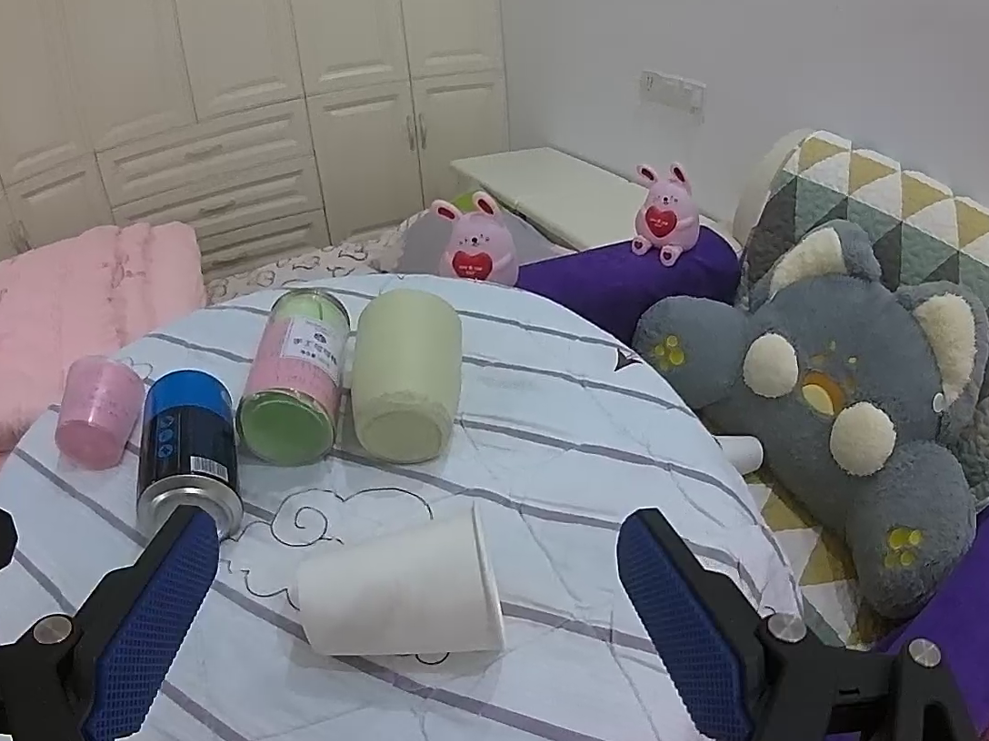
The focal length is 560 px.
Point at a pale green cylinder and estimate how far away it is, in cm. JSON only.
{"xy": [406, 347], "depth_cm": 36.0}
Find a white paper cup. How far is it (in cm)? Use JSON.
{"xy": [416, 589], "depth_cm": 22.0}
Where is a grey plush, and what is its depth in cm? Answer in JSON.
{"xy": [845, 347], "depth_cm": 57.7}
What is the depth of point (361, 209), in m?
2.114
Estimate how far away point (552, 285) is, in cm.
82.5
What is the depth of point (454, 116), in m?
2.029
